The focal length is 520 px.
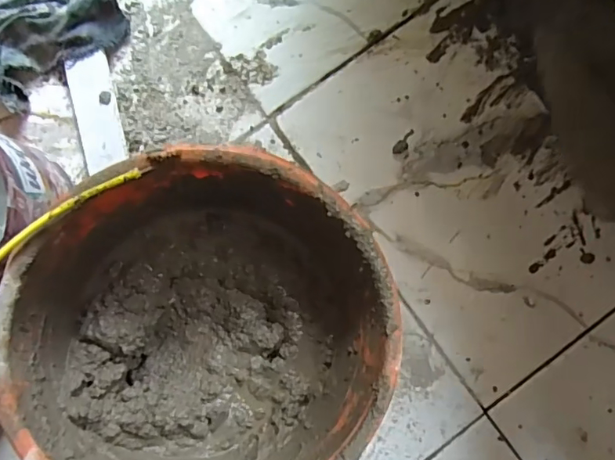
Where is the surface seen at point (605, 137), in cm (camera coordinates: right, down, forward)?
(23.8, -7.5, 43.3)

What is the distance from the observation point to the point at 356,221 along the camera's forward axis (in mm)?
385

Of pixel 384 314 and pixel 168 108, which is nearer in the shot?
pixel 384 314

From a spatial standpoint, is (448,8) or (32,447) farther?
(448,8)

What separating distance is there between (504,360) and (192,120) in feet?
1.423

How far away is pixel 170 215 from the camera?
44.1cm

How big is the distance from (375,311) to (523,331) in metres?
0.281

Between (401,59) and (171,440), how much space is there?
18.32 inches

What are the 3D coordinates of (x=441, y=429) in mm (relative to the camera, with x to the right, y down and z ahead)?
(144, 217, 570)

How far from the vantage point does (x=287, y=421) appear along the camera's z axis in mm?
436

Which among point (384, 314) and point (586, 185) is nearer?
point (384, 314)

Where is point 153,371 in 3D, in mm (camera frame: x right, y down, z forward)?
(-143, 131, 464)

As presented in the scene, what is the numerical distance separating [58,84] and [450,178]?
44.5cm

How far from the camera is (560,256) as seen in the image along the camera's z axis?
59.8cm

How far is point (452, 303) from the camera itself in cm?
57.9

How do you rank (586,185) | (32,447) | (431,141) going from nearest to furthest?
(32,447), (586,185), (431,141)

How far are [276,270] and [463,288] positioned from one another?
0.237 metres

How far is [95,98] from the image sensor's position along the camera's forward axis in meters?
0.539

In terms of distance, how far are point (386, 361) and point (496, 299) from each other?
262mm

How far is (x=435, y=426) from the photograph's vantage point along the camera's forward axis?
1.865 feet

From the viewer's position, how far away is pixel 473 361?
58.0cm

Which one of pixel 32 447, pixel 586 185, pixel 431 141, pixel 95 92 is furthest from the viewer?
pixel 431 141

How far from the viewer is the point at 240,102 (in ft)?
1.885
